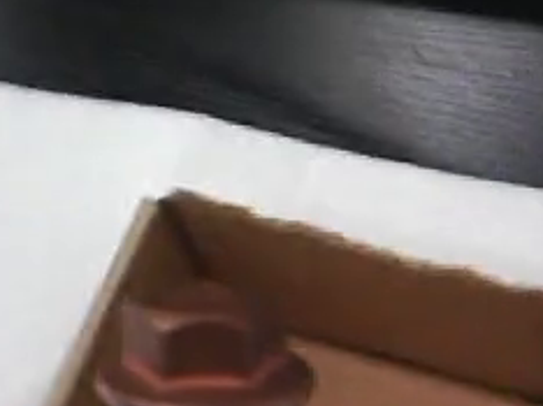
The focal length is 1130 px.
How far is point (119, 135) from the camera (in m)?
0.275
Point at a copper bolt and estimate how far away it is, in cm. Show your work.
Position in the image: (203, 356)
Endpoints: (121, 351), (291, 351)
Size in pixels = 291 − 121 = 170 px
Actual size ≈ 1.6 cm
Distance = focal length × actual size / size in pixels = 1130 × 1.6 / 170 = 10.6 cm
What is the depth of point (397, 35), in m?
0.282
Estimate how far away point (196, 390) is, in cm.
10.4
